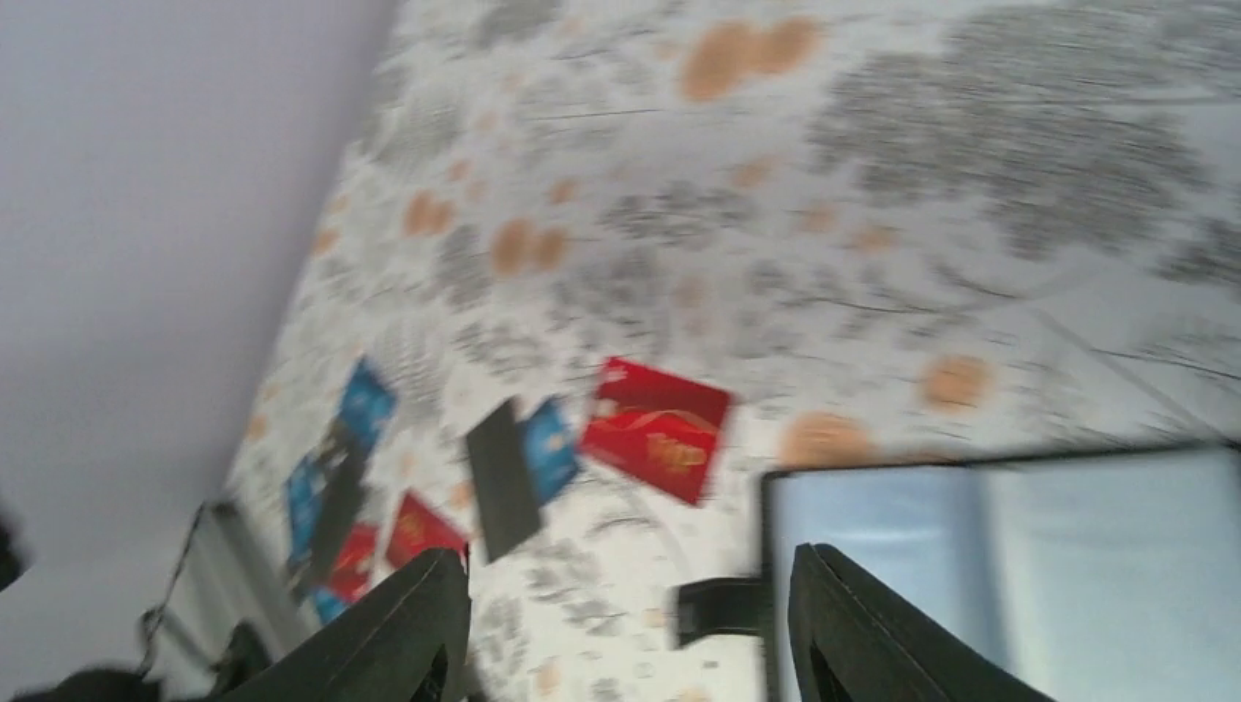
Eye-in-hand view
true width of the red card at (657, 413): 5.2 cm
the blue VIP card at (549, 445) length estimate: 5.0 cm
true length of the black VIP card at (510, 518): 8.2 cm
